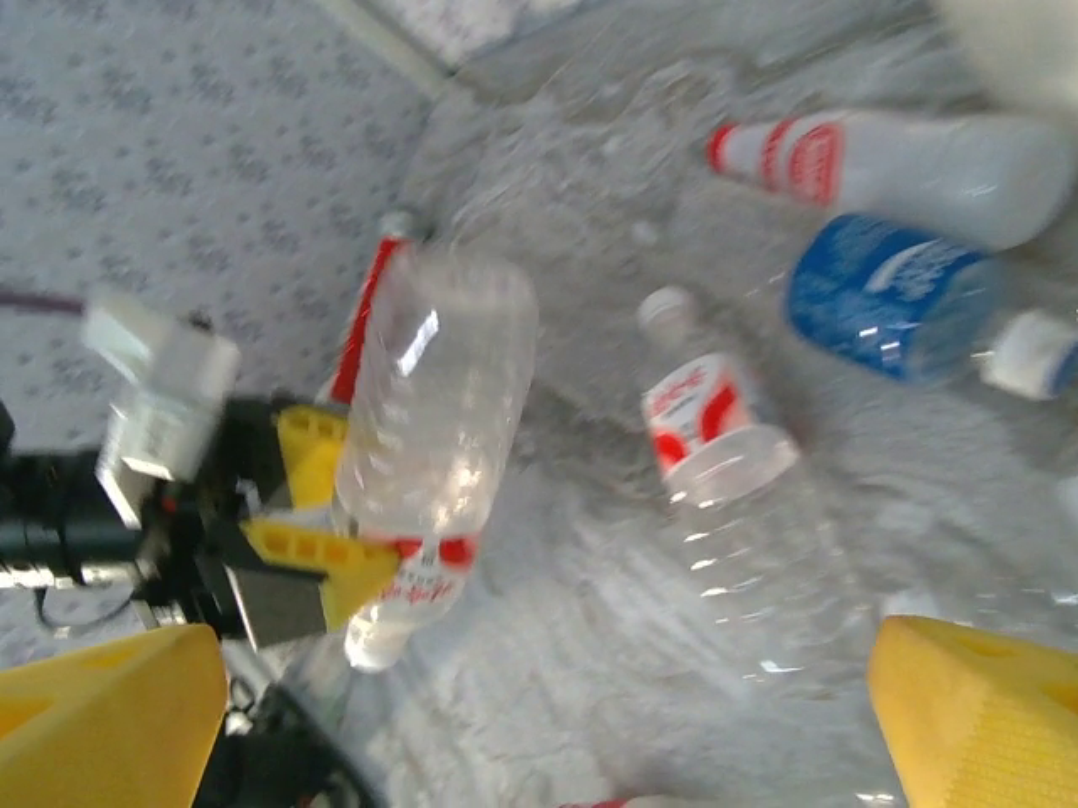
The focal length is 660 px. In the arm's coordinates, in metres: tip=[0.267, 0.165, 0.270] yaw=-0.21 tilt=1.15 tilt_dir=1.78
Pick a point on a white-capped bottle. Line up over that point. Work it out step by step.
White-capped bottle: pixel (733, 489)
Spot straight below the gripper: (988, 740)
Gap right in the image ≈ -0.074 m
Gap up in the image ≈ 0.121 m
Image right, in the arm's axes = (cos(yaw), sin(yaw)) = (cos(-0.21), sin(-0.21)) = (0.978, -0.208)
Image up, in the arm's axes = (-sin(yaw), cos(yaw)) = (0.208, 0.978)
Move = gap right × image right + gap up × image up = -0.074 × (0.978, -0.208) + 0.121 × (0.208, 0.978) = (-0.047, 0.134) m
Goal = tip + move = (0.267, 0.165) + (-0.047, 0.134) = (0.220, 0.299) m
Length of the move = √((-0.047)² + 0.134²) = 0.142 m
Lined up already (within 0.02 m)? 0.142 ≥ 0.02, so no
